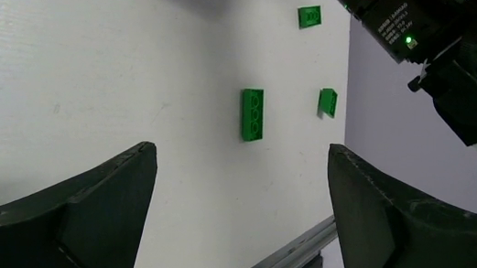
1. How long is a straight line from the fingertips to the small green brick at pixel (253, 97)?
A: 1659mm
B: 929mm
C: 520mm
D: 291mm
D
